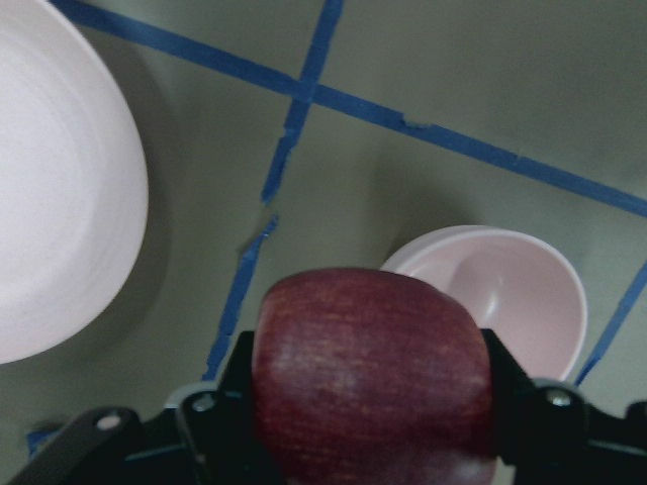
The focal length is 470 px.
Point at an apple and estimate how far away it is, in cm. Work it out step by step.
Position in the image: (371, 381)
Edges: (253, 376), (489, 376)
Size in the image = 489 − 253 = 236 px
Physical size ≈ 6.3 cm
Depth = focal length × physical size / size in the image = 470 × 6.3 / 236 = 12.5 cm
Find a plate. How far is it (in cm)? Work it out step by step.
Position in the image: (73, 166)
Edges: (73, 27), (73, 333)
Size in the image = 333 − 27 = 306 px
Physical size ≈ 14.7 cm
Depth = focal length × physical size / size in the image = 470 × 14.7 / 306 = 22.6 cm
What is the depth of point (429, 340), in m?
0.128
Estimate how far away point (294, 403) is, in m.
0.118
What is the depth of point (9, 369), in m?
0.277
